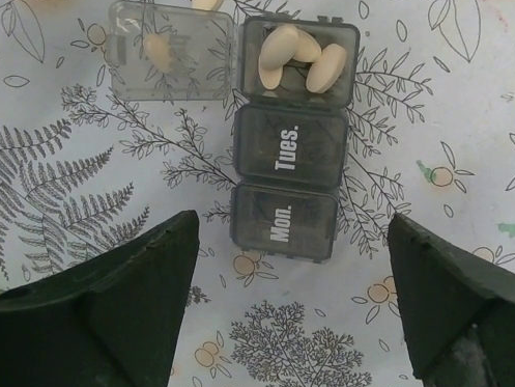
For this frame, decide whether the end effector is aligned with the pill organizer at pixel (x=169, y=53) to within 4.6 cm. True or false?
false
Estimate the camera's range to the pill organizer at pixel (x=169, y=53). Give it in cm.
Roughly 12.1 cm.
